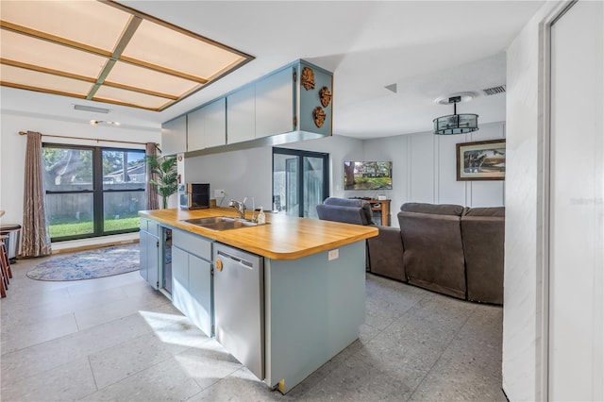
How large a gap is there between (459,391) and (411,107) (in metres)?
3.73

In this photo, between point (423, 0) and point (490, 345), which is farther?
point (490, 345)

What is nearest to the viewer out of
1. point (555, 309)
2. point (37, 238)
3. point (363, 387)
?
point (555, 309)

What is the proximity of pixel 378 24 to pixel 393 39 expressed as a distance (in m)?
0.23

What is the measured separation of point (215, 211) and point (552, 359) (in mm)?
3271

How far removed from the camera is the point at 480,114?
4.82 m

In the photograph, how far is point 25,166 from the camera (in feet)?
14.6

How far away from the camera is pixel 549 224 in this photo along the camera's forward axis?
52.8 inches

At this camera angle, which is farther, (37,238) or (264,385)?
(37,238)

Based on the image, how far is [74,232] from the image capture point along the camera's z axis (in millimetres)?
5098

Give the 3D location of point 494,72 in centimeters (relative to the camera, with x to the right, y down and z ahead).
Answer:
(192, -129, 277)

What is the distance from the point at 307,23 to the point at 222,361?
2.33 metres

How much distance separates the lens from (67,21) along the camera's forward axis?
1731 mm

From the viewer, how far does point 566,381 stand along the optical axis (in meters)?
1.22

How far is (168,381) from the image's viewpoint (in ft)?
5.85

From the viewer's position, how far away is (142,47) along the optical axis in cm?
207

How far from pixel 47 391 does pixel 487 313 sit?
3.49 m

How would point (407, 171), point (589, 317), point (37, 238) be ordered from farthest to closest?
point (407, 171) → point (37, 238) → point (589, 317)

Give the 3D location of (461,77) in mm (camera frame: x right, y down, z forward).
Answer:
(1691, -1310, 2947)

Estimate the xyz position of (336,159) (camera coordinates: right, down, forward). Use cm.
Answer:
(86, -105, 691)

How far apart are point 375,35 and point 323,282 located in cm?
168

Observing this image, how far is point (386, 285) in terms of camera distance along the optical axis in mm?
3373

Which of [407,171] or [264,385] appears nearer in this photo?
[264,385]
